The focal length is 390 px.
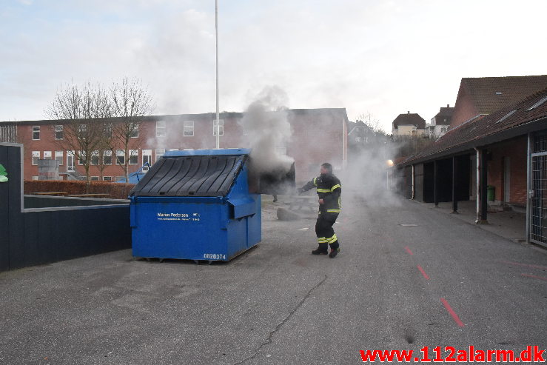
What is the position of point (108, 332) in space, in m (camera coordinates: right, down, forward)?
(-1.53, 1.39, 3.66)

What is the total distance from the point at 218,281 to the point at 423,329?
2.79 metres

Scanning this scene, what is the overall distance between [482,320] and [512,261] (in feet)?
11.0

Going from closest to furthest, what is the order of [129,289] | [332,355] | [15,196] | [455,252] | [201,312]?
[332,355]
[201,312]
[129,289]
[15,196]
[455,252]

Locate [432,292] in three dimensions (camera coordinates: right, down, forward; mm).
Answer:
(1971, 1357, 4871)

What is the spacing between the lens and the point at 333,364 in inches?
118

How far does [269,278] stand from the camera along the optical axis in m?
5.57

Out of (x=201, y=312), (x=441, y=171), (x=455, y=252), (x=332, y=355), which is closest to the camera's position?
(x=332, y=355)

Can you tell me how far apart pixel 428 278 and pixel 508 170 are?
13.5 metres

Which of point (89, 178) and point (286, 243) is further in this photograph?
point (89, 178)

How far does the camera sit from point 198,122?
1908cm

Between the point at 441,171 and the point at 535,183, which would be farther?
the point at 441,171

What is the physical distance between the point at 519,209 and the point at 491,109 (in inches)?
436

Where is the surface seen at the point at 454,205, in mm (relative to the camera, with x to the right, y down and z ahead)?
(6904, 874, 14977)

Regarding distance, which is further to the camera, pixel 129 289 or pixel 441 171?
pixel 441 171

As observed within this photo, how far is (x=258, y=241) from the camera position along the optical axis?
8148 millimetres

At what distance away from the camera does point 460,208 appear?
671 inches

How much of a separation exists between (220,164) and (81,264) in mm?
2868

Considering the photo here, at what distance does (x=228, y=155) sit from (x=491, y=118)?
47.4 feet

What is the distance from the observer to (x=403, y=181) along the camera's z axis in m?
26.3

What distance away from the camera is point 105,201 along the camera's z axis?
31.1 ft

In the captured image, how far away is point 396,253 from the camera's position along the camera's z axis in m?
7.41

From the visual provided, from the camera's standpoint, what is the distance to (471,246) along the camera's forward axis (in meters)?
8.06
